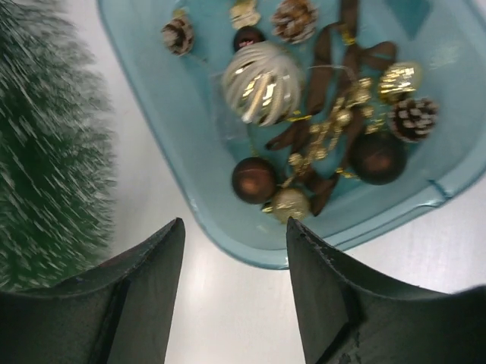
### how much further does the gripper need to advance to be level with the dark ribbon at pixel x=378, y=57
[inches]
About 7.3 in

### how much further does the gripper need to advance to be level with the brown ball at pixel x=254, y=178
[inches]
About 4.2 in

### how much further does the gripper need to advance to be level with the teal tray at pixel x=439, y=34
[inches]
About 5.9 in

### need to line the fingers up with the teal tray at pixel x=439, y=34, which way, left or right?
Right

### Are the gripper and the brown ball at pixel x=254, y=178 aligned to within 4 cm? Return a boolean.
False

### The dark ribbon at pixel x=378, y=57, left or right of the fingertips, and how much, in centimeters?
13.0 cm to the right

